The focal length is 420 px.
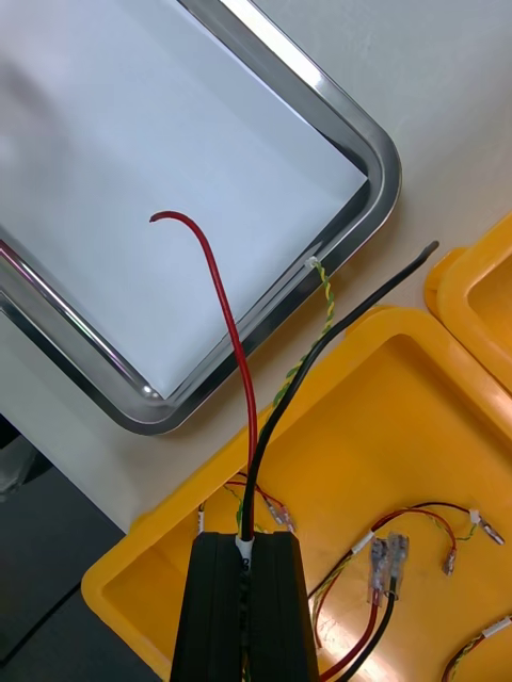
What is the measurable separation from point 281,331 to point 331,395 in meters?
0.058

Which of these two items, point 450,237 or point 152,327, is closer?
point 450,237

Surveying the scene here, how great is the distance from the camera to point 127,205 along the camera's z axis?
299 millimetres

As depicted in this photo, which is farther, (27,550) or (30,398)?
(27,550)

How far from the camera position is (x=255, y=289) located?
294mm

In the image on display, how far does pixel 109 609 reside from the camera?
0.973ft

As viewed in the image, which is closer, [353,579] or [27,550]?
[353,579]

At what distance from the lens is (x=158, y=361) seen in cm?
32.0

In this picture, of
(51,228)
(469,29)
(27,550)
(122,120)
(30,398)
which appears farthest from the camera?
(27,550)

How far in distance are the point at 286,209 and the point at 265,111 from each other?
0.063m

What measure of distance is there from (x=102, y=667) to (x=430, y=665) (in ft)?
4.293

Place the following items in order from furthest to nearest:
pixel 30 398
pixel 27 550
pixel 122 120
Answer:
pixel 27 550, pixel 30 398, pixel 122 120

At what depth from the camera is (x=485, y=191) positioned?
10.20 inches

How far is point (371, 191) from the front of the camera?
252mm

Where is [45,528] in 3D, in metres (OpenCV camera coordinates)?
(-0.566, 0.527, 1.171)

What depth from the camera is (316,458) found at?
0.313 m

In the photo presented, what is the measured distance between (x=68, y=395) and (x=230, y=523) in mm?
168

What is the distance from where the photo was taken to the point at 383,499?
31.0 centimetres

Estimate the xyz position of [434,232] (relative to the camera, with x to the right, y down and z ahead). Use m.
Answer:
(0.121, -0.069, 0.269)

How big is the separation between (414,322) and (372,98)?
0.148 m

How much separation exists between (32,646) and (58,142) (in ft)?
5.055

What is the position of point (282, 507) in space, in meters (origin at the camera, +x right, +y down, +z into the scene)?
(0.027, 0.129, 0.324)

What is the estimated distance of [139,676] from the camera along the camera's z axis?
1.237m
